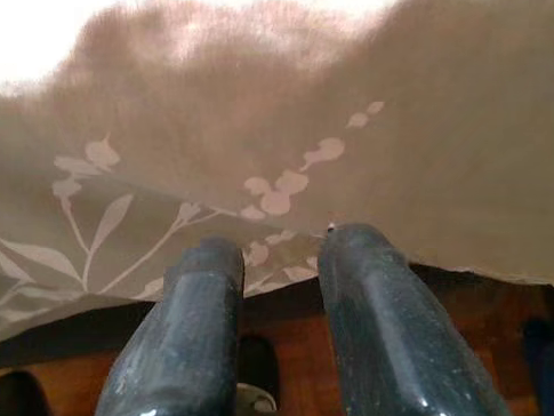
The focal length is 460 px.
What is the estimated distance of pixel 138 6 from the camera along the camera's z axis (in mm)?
138

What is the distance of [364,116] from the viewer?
0.16 m

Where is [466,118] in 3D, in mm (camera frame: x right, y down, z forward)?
(68, -32, 168)

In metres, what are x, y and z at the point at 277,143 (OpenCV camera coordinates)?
(0.000, -0.023, 0.167)

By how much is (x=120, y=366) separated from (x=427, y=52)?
0.433 ft

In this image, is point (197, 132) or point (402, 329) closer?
point (402, 329)

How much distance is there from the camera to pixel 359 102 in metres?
0.16

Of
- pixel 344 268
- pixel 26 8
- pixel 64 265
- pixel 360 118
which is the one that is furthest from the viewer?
pixel 64 265

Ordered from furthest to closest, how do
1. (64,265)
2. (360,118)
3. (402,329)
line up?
(64,265) > (360,118) > (402,329)

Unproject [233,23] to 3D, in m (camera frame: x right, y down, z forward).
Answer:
(-0.013, -0.056, 0.141)

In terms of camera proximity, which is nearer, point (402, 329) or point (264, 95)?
point (402, 329)

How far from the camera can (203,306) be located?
2.58 inches

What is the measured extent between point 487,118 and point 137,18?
12.4 cm

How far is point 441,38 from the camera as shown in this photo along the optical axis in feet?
0.48

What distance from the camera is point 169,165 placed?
167 mm

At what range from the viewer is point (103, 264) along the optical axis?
0.695ft

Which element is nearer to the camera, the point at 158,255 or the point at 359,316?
the point at 359,316

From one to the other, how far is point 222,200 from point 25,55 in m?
0.08

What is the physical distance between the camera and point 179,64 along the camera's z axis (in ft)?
0.47

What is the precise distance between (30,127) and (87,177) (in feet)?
0.09

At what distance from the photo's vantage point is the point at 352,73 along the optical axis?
149 millimetres

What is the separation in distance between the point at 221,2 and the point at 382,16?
0.159 feet

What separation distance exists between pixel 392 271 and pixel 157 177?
11.8 centimetres
